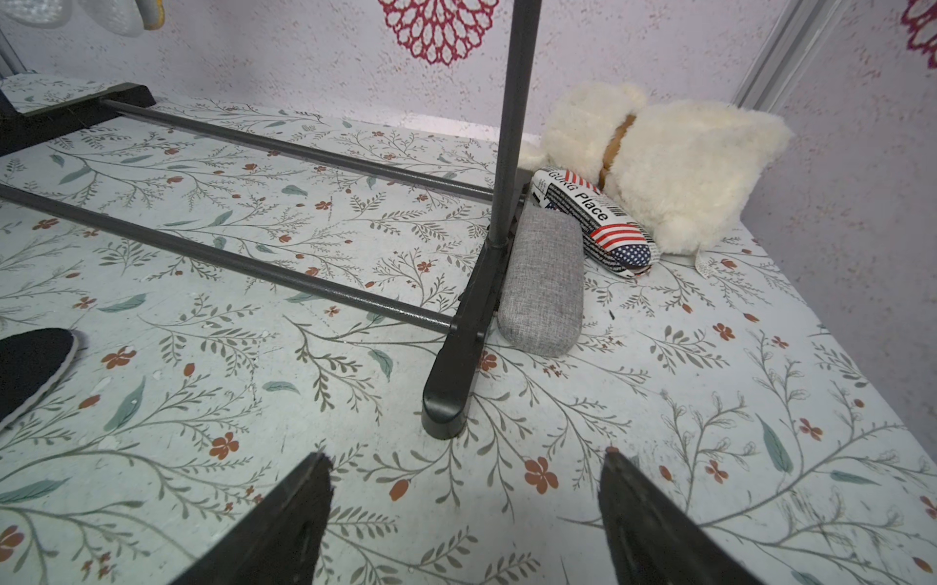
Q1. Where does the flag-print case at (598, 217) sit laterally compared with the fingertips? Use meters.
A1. Estimate: 0.126 m right.

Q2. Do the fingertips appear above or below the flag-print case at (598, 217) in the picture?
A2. In the picture, the fingertips are below the flag-print case at (598, 217).

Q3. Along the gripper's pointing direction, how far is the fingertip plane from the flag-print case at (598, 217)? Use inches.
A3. Around 9.8 in to go.

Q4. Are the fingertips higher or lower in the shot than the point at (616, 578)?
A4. In the shot, the fingertips appear higher than the point at (616, 578).

